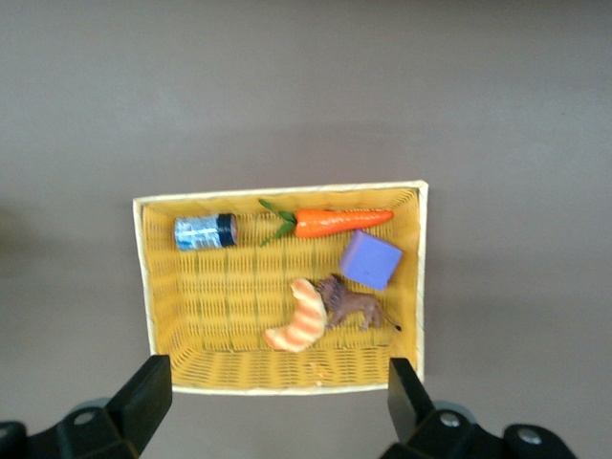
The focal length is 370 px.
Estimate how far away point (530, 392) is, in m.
0.587
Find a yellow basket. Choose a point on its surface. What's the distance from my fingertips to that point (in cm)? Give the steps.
Where the fingertips would meet: pixel (283, 365), depth ≈ 16.4 cm
Yellow basket: pixel (213, 300), depth ≈ 57.0 cm
Ahead = object depth − fingertip depth = 57.0 − 16.4 = 40.6 cm
Right of the fingertips ≈ -13.5 cm
Down from the fingertips ≈ 4.8 cm
Total distance = √(ahead² + right² + down²) = √(40.6² + (-13.5)² + 4.8²) = 43.1 cm
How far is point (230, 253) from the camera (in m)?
0.558
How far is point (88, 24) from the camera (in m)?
0.516
